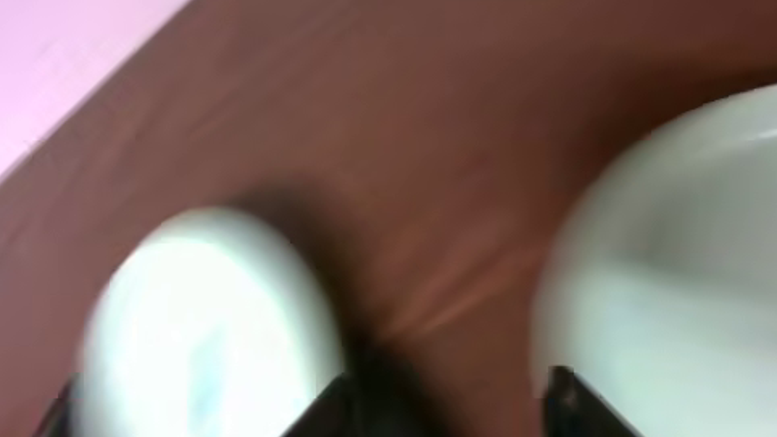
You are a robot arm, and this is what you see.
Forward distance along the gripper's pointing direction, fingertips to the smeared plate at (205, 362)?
About 16.7 cm, forward only.

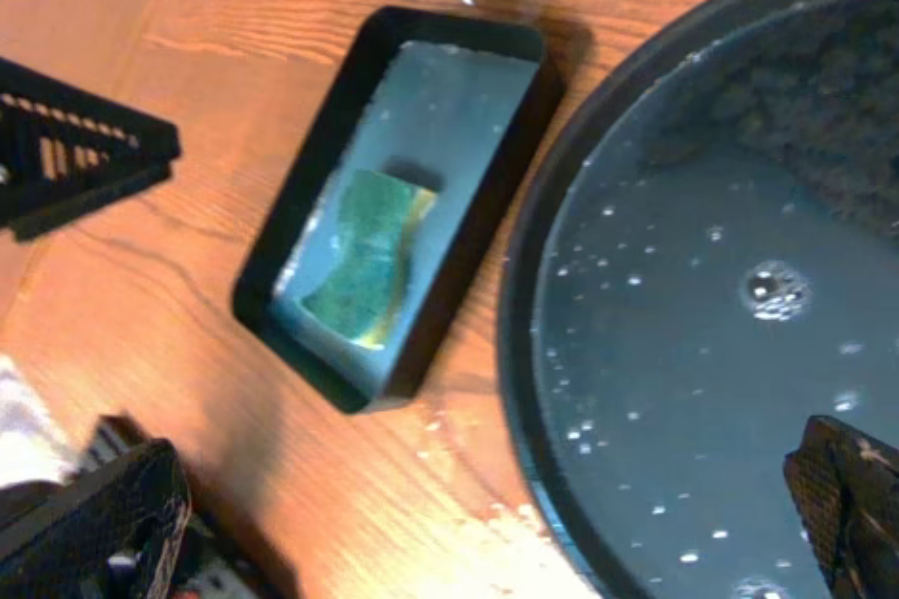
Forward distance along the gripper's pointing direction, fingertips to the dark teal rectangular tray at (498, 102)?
About 36.1 cm, forward only.

